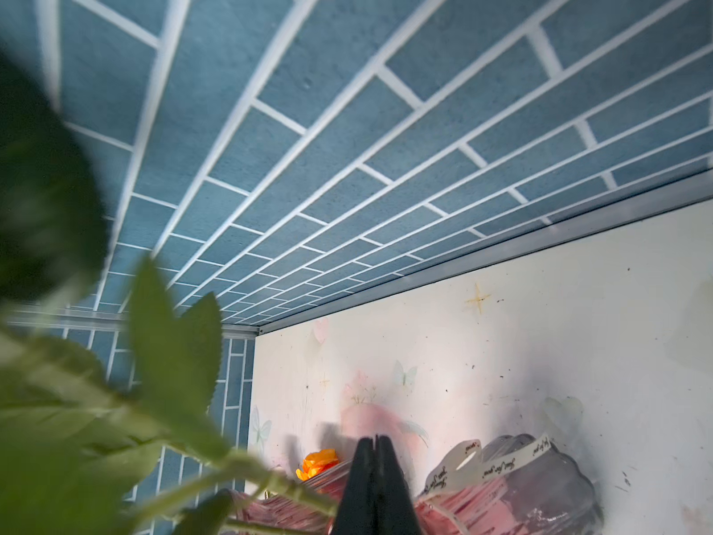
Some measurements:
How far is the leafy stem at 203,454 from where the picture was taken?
Roughly 0.099 metres
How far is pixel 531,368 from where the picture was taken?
Roughly 0.297 metres
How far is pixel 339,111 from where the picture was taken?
Roughly 0.192 metres
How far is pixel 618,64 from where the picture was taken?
Roughly 0.161 metres
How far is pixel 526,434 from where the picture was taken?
Roughly 0.288 metres
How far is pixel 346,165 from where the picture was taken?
Roughly 0.238 metres
